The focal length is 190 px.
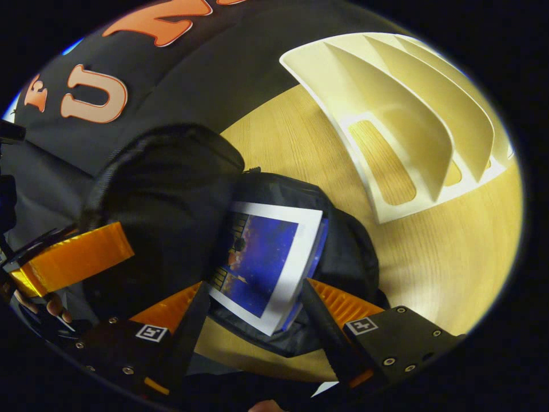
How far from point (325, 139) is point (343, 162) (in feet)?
0.247

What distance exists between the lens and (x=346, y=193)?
25.4cm

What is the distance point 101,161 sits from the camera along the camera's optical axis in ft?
1.749

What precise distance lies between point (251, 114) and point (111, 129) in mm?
523

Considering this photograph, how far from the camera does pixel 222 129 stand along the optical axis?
0.589 metres

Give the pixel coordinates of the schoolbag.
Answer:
(177,189)

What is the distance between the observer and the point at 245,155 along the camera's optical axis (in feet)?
1.495

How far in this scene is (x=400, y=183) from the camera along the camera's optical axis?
0.676ft

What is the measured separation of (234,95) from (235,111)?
0.229 ft

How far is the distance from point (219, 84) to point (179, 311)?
22.81 inches

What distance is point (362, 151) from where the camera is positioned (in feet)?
0.843

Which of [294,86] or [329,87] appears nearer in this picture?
[329,87]

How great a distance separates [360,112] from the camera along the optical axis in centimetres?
27.4

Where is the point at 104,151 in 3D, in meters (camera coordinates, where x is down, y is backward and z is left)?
(-0.278, -0.493, 0.707)

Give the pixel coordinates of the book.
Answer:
[264,264]

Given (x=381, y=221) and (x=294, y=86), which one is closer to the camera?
(x=381, y=221)

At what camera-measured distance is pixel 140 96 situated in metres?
0.345

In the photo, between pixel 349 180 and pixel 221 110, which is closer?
pixel 349 180

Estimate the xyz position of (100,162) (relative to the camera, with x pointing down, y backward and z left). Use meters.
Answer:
(-0.243, -0.537, 0.785)
